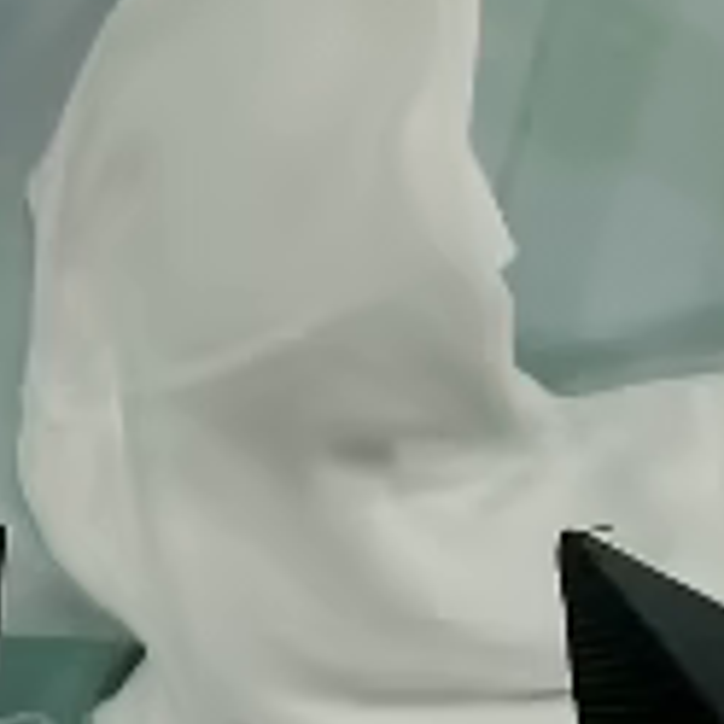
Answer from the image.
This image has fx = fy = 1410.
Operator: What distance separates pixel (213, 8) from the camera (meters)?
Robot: Depth: 0.256 m.
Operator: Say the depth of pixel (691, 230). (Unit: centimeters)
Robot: I'd estimate 35.8 cm.
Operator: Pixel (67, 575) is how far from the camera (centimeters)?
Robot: Estimated at 26.3 cm.
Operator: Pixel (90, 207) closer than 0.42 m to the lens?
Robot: yes
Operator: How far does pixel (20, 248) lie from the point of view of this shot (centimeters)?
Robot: Roughly 24.3 cm.
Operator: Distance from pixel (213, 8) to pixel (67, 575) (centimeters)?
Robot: Straight line: 10.9 cm.
